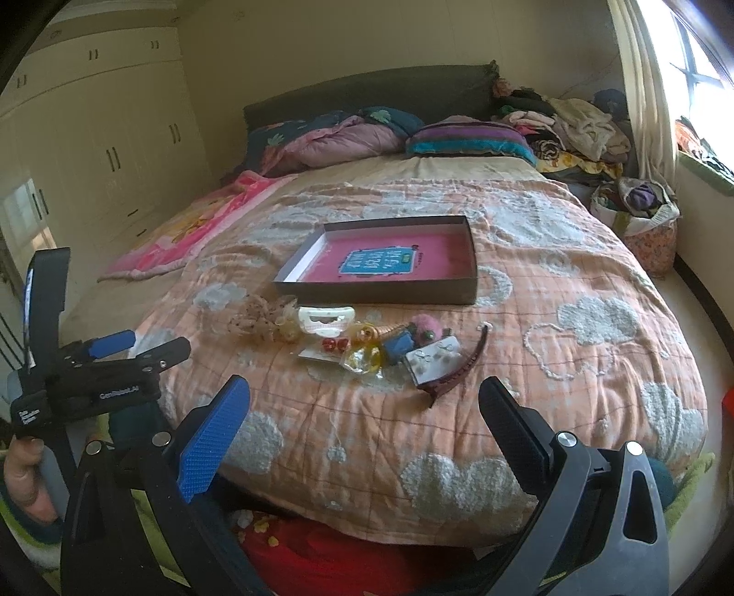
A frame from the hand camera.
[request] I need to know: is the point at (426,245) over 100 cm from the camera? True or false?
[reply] false
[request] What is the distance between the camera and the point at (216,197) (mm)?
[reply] 1430 mm
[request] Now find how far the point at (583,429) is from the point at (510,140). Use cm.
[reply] 132.2 cm
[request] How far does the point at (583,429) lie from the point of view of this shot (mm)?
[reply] 195 mm
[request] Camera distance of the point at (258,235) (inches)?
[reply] 28.3 in
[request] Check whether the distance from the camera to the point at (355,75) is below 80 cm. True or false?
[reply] false
